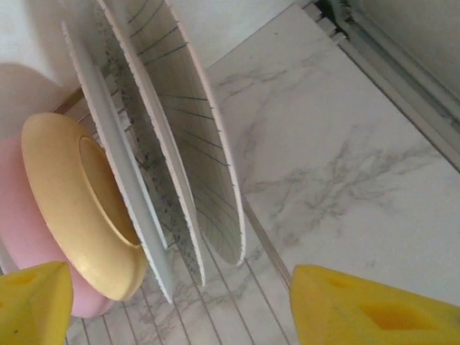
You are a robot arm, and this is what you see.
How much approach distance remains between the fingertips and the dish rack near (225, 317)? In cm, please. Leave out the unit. 18.5
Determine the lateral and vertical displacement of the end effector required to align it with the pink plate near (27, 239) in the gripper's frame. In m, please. 0.116 to the left, 0.105 down
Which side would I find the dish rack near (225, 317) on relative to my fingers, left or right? right
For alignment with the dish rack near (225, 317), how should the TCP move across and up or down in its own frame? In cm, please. 4.4 to the right, 24.0 down
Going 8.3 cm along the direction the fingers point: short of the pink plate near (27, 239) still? yes
